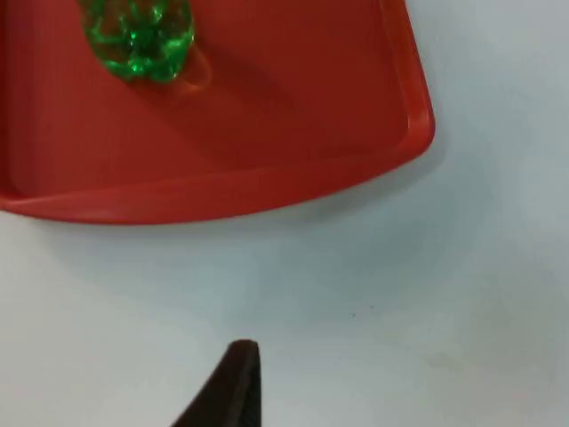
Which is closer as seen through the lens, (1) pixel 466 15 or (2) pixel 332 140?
(2) pixel 332 140

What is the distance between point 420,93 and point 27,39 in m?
0.242

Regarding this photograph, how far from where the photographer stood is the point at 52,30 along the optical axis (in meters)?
0.341

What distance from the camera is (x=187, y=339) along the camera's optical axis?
11.31 inches

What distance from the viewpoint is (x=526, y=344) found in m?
0.289

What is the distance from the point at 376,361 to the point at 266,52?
197 mm

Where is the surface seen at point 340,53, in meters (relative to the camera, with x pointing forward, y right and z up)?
(0.339, 0.035, 0.109)

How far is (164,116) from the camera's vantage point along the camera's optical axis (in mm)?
325

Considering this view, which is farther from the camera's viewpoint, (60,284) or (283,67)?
(283,67)

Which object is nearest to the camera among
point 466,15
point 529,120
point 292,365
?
point 292,365

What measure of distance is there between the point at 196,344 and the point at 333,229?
9.8 centimetres

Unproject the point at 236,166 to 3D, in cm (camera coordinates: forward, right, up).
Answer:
(31.6, -2.7, 3.6)

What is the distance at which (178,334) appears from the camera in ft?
0.945

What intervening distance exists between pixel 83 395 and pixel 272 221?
0.439ft

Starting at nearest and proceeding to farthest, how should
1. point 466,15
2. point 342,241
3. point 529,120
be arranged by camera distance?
1. point 342,241
2. point 529,120
3. point 466,15

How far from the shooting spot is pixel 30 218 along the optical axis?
1.005 feet

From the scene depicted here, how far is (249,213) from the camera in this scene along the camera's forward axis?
284 millimetres

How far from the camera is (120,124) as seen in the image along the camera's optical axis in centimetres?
32.2

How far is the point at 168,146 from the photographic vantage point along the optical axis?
1.047 feet

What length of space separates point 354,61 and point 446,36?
64mm

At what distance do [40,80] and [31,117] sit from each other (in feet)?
0.083

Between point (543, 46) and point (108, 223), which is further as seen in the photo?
point (543, 46)

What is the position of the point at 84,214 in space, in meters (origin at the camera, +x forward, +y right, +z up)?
(0.286, -0.104, 0.007)
